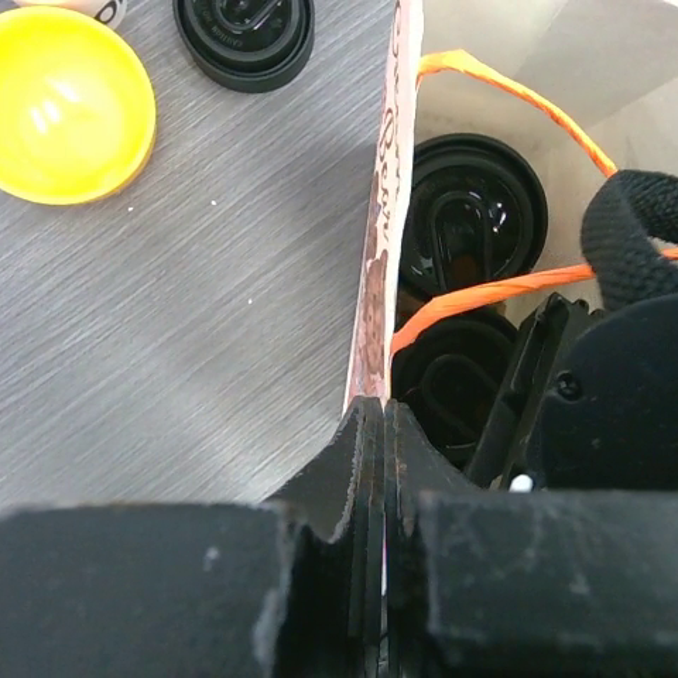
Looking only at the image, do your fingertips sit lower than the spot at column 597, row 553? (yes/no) No
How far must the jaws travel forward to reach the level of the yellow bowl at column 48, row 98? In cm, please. 25.7 cm
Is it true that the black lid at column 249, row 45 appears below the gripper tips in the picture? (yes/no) No
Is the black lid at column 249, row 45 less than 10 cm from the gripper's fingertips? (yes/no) No
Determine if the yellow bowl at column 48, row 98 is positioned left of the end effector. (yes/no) Yes
